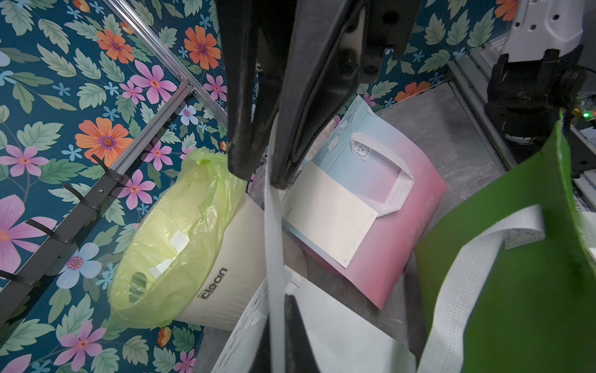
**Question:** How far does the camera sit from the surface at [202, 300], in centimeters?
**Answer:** 30.2

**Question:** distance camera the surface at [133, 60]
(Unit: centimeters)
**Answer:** 63.8

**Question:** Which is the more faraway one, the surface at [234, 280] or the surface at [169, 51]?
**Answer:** surface at [169, 51]

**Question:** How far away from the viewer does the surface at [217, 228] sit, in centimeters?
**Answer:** 28.9

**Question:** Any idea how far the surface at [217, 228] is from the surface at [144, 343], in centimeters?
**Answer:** 43.6

